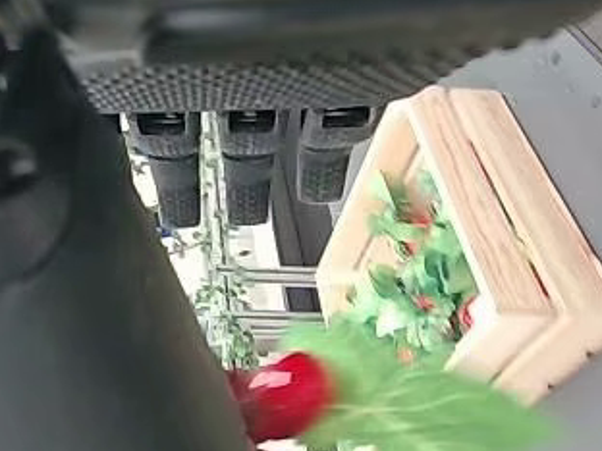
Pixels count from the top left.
Query: Which is at less depth: the surface at <454, 103> or the surface at <518, 251>?
(A) the surface at <518, 251> (B) the surface at <454, 103>
Result: A
Query: From this vantage point, how far off is the surface at <531, 349>?
(A) 0.389 meters (B) 1.413 meters (C) 0.598 meters (D) 0.919 meters
Result: C
Query: Distance of the surface at <134, 228> from the lens?
(A) 0.063 meters (B) 0.119 meters
Result: A
Query: What's the 3D distance the surface at <531, 349> to the surface at <491, 197>?
(A) 0.162 meters (B) 0.298 meters
Result: A
Query: Quick one: depth of the surface at <384, 89>?
(A) 0.040 meters (B) 0.009 meters (C) 0.019 meters (D) 0.082 meters
Result: D
